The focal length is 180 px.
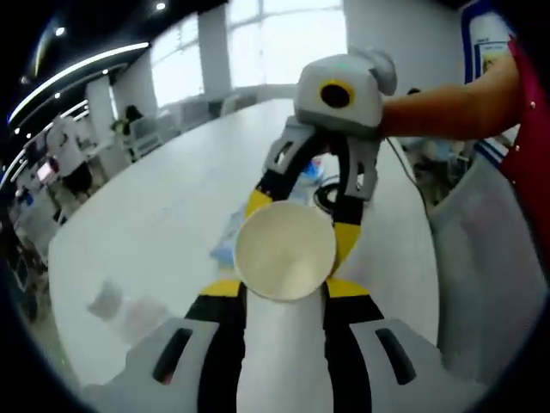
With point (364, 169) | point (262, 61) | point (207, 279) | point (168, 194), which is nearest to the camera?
point (364, 169)

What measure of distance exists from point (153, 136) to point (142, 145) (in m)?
0.233

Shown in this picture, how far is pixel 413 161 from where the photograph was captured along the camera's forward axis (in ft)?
5.056

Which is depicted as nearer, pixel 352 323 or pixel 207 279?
pixel 352 323

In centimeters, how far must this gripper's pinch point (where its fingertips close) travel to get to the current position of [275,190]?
6.7

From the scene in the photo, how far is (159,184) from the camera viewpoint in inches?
19.26

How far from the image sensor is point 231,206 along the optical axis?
1.262 ft

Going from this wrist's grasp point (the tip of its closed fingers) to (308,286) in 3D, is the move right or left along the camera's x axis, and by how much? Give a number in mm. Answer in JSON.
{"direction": "right", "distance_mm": 18}

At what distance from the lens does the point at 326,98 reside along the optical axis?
12.2 centimetres

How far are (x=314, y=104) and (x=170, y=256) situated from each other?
327 mm

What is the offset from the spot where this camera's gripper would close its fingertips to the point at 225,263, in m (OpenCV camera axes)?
(-0.089, 0.048, 0.148)

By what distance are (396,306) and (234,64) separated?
319.3 cm

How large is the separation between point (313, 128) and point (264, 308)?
0.734 ft

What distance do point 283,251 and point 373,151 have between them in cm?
11.7

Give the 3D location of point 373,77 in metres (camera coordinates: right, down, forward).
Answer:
(0.068, -0.093, 0.099)

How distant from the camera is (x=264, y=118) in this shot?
1.049 m

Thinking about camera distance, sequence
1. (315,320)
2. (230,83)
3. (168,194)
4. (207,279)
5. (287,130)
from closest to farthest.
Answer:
(287,130)
(315,320)
(207,279)
(168,194)
(230,83)

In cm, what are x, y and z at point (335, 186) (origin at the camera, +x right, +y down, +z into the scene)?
(12.3, -3.7, 41.0)

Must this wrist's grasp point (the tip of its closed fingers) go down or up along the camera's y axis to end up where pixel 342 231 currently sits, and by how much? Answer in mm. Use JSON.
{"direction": "up", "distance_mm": 29}

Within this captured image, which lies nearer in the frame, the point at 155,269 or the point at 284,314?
the point at 284,314

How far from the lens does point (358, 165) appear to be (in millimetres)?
147

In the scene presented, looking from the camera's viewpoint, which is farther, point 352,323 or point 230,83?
point 230,83

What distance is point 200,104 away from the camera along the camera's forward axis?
6.957 feet

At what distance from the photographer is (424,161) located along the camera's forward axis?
1.449m

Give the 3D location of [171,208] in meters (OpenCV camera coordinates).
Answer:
(-0.272, 0.015, 0.389)

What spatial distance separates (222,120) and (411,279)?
4.362 feet

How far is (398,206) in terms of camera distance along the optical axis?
1.160 ft
